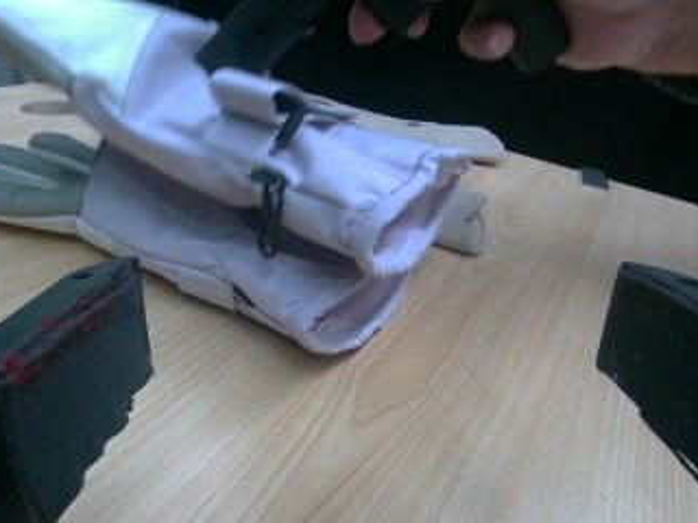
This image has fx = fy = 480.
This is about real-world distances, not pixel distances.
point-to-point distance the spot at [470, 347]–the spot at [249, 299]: 96 mm
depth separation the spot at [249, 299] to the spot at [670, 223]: 172 mm
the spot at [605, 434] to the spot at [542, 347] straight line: 46 mm
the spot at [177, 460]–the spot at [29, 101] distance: 414 mm
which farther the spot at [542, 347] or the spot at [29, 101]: the spot at [29, 101]
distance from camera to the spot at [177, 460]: 141 mm
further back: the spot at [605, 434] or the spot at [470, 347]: the spot at [470, 347]
